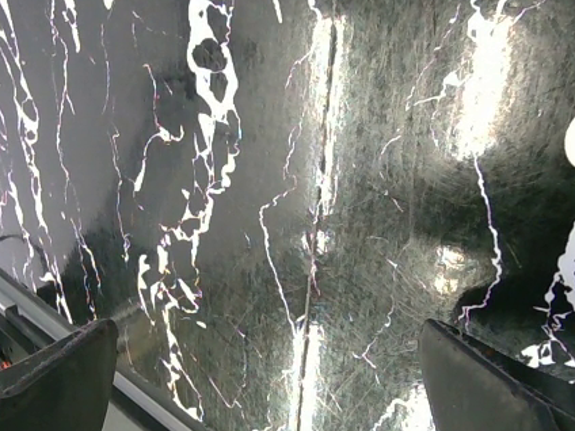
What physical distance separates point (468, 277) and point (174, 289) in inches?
5.69

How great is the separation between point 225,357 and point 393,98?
0.461 feet

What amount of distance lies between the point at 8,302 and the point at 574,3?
44.0cm

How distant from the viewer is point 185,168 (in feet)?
0.711

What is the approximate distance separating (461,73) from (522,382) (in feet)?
0.249

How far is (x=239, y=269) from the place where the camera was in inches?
8.29

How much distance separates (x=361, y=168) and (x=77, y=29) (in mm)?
155

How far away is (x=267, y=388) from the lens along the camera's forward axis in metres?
0.220

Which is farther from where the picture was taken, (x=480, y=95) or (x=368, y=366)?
(x=368, y=366)

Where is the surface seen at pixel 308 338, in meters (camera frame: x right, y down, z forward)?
(0.008, 0.046, 0.195)

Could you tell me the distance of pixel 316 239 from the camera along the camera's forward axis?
7.08 inches

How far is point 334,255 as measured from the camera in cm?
17.7

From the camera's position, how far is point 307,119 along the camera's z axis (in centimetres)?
16.9

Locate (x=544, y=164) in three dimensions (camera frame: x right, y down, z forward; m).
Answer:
(0.060, -0.012, 0.127)

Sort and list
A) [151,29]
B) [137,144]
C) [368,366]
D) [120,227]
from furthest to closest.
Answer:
[120,227], [137,144], [151,29], [368,366]

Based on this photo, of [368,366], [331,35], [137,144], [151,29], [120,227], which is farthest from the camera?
[120,227]

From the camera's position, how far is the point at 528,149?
128 millimetres

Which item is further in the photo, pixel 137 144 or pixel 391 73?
pixel 137 144

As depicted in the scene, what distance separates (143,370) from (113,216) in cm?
9.2

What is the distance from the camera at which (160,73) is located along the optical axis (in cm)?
21.0

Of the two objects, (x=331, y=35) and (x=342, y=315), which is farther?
(x=342, y=315)

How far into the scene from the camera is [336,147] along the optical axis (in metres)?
0.165

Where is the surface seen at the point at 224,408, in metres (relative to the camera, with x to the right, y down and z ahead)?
(-0.030, 0.093, 0.247)
